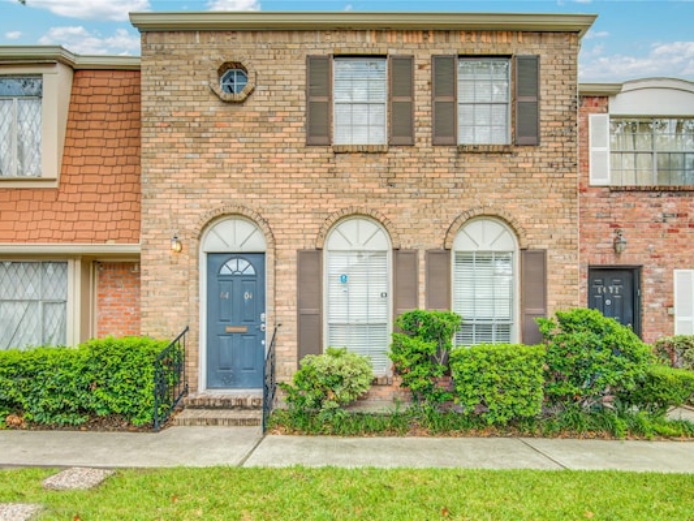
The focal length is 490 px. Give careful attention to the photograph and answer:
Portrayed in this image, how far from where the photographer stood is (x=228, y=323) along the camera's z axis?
744cm

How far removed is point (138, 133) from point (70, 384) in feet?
13.0

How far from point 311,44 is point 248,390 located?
17.6ft

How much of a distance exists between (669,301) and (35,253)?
1044 cm

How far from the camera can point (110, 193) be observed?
7669 millimetres

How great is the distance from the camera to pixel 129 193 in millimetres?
7646

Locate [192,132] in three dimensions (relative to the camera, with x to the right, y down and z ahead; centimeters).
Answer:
(-236, -195, 740)

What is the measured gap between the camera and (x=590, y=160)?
27.7 ft

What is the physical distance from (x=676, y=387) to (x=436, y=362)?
10.1 feet

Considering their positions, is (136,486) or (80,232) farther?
(80,232)

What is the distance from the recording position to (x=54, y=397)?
641cm

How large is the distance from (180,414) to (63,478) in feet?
7.02

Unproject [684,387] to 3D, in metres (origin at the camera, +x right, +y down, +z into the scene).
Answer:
(4.40, 1.66, 6.35)

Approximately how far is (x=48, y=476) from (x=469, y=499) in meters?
4.04

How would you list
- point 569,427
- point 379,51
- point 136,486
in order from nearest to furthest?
point 136,486, point 569,427, point 379,51

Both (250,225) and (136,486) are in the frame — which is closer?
(136,486)

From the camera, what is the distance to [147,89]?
7.41m

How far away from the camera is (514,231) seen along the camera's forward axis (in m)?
7.45

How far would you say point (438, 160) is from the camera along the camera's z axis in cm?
742

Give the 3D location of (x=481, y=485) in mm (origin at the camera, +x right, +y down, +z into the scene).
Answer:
(1268, 2124, 4599)

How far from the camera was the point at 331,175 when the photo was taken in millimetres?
7390

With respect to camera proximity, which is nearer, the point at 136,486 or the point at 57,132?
the point at 136,486

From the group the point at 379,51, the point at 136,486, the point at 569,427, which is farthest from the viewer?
the point at 379,51
